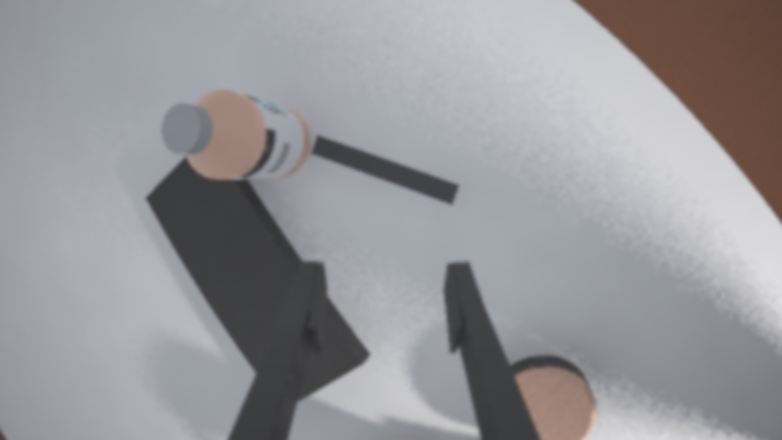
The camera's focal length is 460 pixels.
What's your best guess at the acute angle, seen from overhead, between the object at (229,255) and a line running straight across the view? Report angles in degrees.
53

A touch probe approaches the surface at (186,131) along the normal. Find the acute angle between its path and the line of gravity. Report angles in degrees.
1

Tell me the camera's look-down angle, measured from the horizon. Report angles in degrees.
77

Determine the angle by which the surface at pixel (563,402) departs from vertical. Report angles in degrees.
90

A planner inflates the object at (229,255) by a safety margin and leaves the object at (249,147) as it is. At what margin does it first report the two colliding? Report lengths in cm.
1.2

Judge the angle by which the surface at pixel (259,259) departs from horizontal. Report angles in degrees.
0

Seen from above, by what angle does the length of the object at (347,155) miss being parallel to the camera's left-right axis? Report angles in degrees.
19

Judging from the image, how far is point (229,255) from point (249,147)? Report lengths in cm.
12.7

